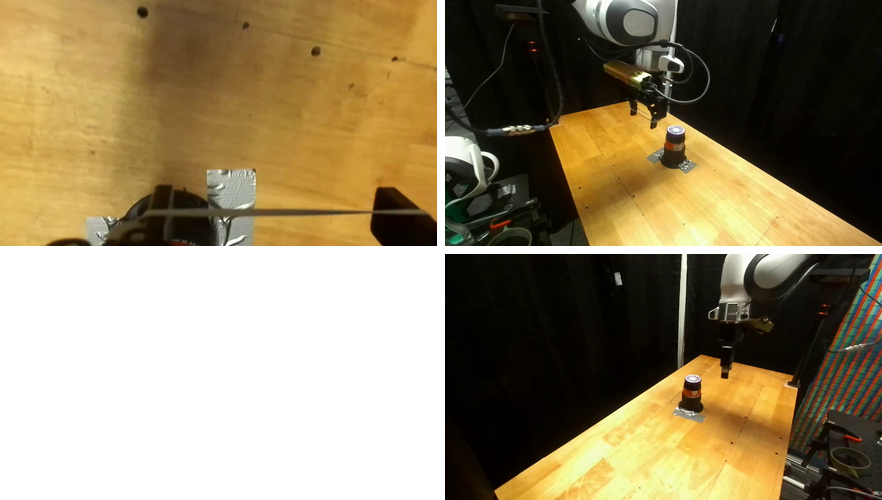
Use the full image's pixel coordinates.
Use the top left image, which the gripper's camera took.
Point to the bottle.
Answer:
(192,221)

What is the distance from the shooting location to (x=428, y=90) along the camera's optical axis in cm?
37.3

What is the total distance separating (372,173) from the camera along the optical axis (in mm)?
385

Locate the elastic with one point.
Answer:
(294, 213)

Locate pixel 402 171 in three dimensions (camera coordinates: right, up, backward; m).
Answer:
(0.187, -0.049, -0.389)

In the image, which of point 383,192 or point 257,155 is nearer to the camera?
point 383,192

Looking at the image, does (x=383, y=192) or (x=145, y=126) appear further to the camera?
(x=145, y=126)

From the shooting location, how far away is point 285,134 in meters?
0.364

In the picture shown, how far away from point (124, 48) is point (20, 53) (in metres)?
0.086

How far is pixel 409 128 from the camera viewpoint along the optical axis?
0.380m

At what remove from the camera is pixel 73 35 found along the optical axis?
319 mm

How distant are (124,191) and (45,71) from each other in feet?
0.420

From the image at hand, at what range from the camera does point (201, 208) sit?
0.361 metres

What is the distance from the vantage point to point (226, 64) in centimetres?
34.2

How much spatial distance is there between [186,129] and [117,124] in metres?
0.063

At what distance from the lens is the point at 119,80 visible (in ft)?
1.090

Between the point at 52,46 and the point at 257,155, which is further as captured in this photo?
the point at 257,155

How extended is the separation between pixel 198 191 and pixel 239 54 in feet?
0.443

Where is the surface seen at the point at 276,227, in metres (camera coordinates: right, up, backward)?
(0.059, -0.108, -0.384)
